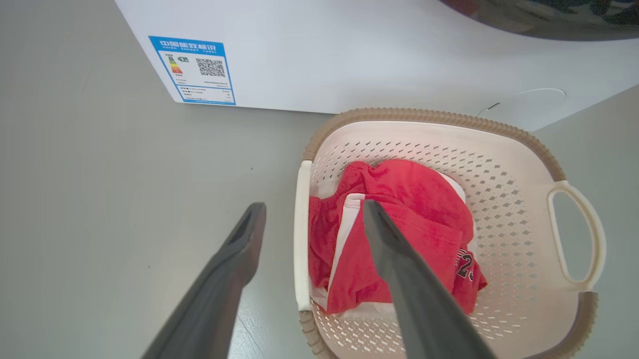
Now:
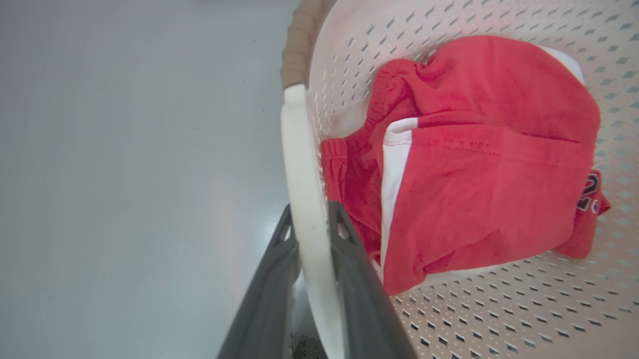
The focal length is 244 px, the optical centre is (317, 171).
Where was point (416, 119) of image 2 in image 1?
[364, 195]
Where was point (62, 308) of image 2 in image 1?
[63, 278]
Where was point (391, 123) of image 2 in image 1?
[350, 194]
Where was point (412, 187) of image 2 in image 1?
[356, 235]
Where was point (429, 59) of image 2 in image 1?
[377, 165]
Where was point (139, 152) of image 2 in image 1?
[182, 175]
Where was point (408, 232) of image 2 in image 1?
[349, 263]
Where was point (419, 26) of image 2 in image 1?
[372, 148]
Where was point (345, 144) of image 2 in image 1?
[320, 203]
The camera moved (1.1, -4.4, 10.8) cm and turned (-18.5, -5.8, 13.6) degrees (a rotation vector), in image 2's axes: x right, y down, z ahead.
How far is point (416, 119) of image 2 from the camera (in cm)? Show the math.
Same point in image 1: (364, 195)
Lens distortion: small
With the camera's turn undone = (364, 195) rotated by (18.5, 5.8, -13.6) degrees = (387, 100)
Parallax in x = 387 - 416 = -29 px
Pixels from centre = 387 - 317 = 70 px
Depth = (focal length × move right - pixels from centre × move ahead) / parallax = (244 × 1.1 - 70 × 10.8) / (-29) = (268.4 - 756) / (-29) = -487.6 / (-29) = 16.8 cm
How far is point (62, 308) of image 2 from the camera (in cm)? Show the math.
Same point in image 1: (63, 278)
Lens distortion: too large to triangulate
Depth ≈ 22.6 cm
